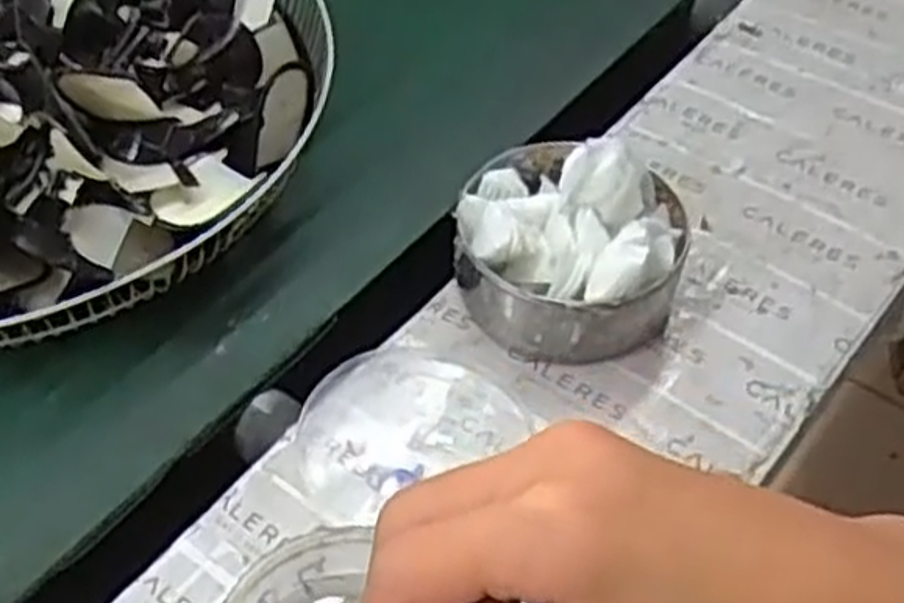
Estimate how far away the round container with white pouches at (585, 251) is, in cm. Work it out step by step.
Edge pixels: (454, 248), (688, 248)
Physical size ~ 12.4 cm
Apparent size = 688 - 454 = 234 px
Focal length ~ 1080 px
Depth = focal length * physical size / apparent size = 1080 * 12.4 / 234 = 57.2 cm
